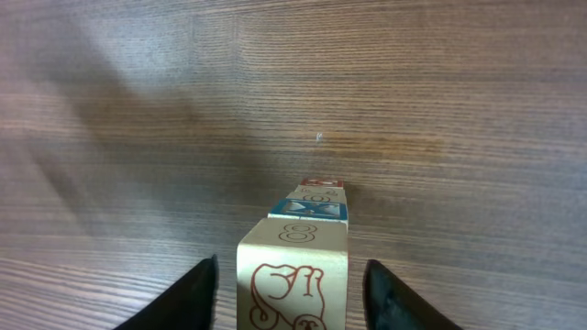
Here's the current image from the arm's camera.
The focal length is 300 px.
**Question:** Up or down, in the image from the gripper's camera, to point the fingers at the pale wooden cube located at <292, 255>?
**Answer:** Up.

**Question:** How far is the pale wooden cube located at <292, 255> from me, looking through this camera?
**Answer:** 0.079 m.

